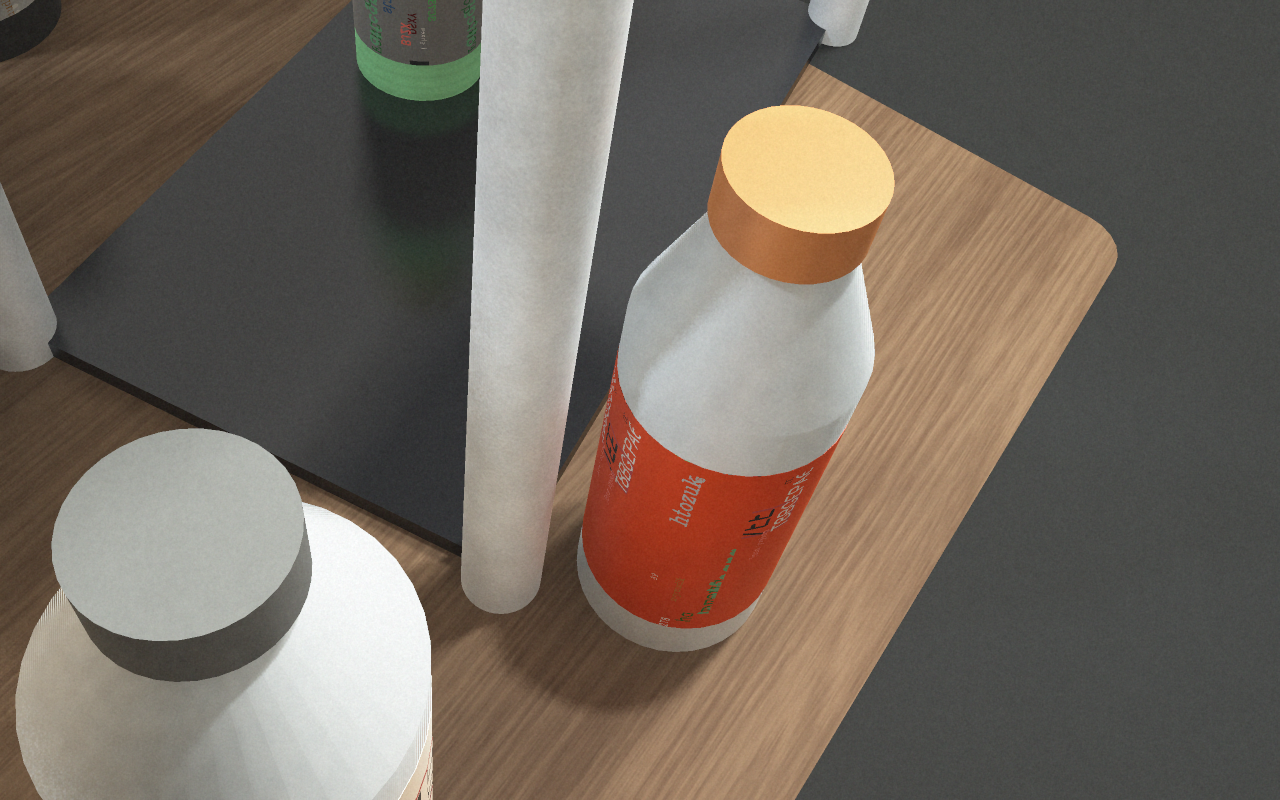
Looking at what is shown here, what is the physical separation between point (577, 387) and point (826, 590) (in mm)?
90

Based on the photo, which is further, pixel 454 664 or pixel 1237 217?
pixel 1237 217

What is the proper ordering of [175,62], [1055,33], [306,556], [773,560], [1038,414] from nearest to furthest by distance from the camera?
1. [306,556]
2. [773,560]
3. [1038,414]
4. [175,62]
5. [1055,33]

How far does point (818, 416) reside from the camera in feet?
0.760

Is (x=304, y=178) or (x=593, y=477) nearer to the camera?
(x=593, y=477)

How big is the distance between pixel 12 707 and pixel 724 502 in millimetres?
174

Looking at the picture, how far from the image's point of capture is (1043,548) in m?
0.349

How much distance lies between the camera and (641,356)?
23.5 centimetres

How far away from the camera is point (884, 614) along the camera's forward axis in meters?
0.329

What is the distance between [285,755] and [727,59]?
329mm

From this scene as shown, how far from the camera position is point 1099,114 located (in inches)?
18.15

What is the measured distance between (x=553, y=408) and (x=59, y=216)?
0.685 ft

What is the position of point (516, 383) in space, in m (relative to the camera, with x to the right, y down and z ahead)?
(-0.023, -0.003, 0.230)

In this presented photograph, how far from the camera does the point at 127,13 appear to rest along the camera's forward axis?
1.375ft

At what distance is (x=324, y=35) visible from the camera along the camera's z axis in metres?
0.417

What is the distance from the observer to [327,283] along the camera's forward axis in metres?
0.358

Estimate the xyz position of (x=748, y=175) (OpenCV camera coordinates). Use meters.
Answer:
(0.018, -0.037, 0.204)
